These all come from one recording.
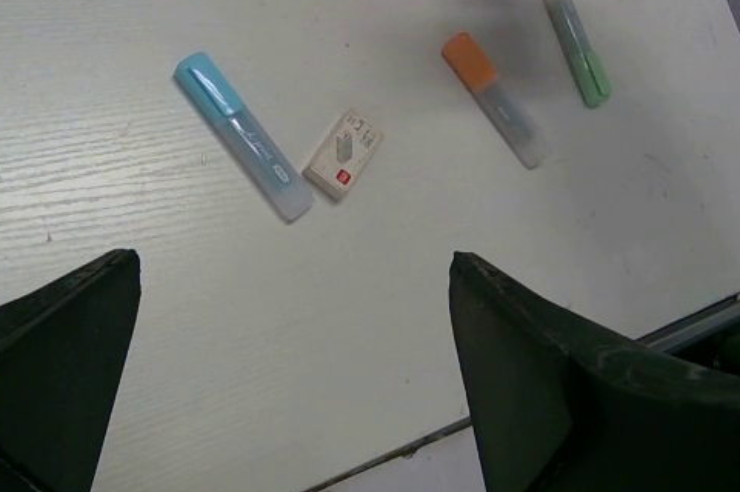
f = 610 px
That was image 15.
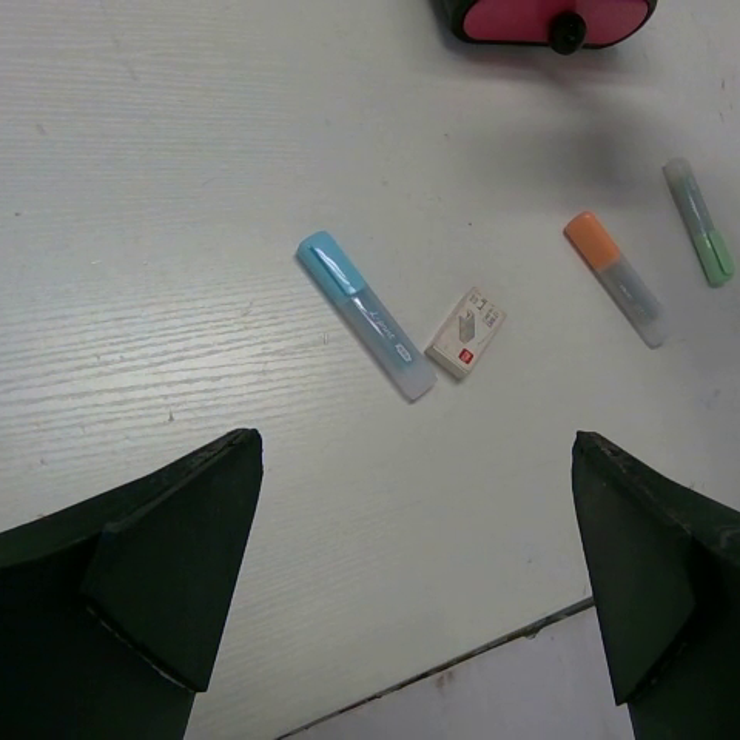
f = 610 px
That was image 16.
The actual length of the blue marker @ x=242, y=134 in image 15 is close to 5 inches.
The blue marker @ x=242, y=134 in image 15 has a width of 1 inch.
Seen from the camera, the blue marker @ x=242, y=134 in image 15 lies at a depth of 14 inches.
